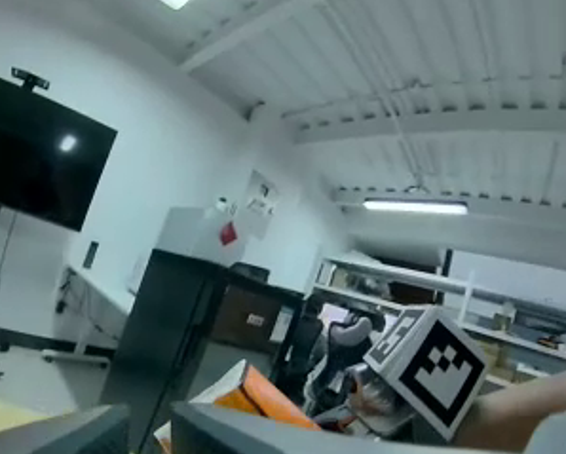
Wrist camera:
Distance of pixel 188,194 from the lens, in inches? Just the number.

175.8

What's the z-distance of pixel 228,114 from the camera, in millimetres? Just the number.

5237

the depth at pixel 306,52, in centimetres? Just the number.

428.0

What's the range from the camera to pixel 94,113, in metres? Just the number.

3.200

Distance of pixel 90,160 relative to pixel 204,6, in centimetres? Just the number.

285.9

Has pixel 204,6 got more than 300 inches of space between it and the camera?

no

